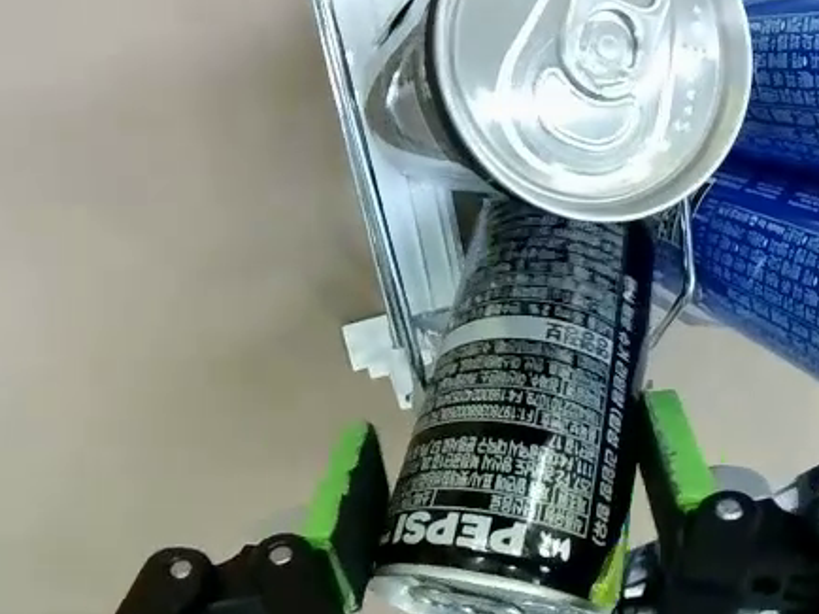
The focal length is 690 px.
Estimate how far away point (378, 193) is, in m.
0.217
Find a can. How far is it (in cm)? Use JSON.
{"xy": [510, 501], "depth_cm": 11.0}
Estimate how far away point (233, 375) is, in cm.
22.6
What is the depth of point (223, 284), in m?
0.218
